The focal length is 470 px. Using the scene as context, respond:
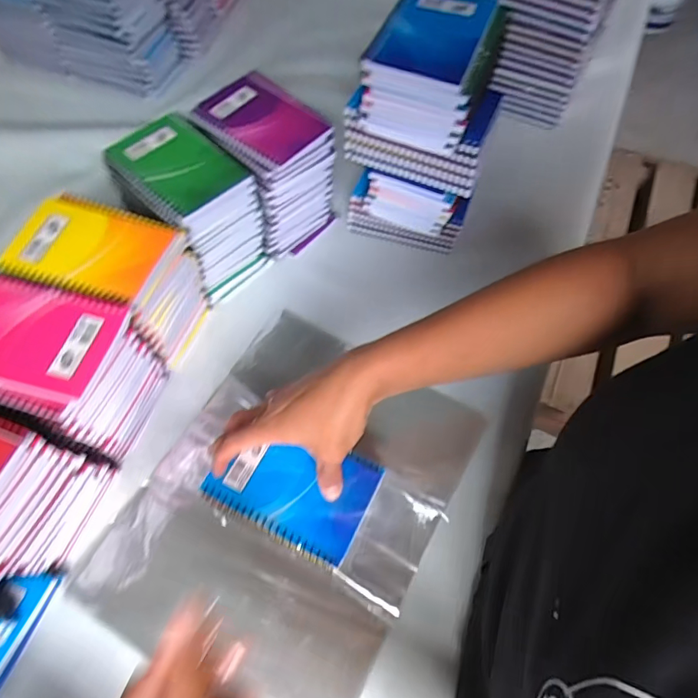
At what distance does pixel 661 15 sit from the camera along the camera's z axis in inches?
79.44

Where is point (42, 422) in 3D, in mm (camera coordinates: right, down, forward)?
(-217, 52, 332)

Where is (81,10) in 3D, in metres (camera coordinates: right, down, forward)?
(-0.345, -0.438, 0.606)

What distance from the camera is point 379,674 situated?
377 millimetres

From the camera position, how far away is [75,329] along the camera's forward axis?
357 millimetres

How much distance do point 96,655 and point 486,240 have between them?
0.564 metres

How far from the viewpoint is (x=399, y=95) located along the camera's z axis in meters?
0.381

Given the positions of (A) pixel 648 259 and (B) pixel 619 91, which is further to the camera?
(B) pixel 619 91

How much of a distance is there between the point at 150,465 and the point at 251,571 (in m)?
0.141

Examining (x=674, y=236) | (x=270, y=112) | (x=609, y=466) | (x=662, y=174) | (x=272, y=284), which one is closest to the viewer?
(x=609, y=466)

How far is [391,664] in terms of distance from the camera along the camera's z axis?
380 millimetres

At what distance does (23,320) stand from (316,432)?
241 mm

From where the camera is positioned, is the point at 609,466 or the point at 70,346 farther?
the point at 70,346

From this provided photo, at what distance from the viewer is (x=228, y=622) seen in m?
0.388

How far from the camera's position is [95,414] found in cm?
37.1

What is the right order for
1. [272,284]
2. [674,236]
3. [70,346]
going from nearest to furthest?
[674,236] < [70,346] < [272,284]

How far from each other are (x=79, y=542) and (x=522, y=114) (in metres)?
0.744

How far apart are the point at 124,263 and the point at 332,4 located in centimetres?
72.4

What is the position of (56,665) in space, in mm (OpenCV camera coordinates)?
(-234, 254, 376)

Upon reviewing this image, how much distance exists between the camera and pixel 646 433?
0.228 metres

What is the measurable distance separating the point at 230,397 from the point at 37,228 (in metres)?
0.226

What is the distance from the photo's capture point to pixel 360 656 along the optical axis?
383 millimetres

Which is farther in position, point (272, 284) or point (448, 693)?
point (272, 284)
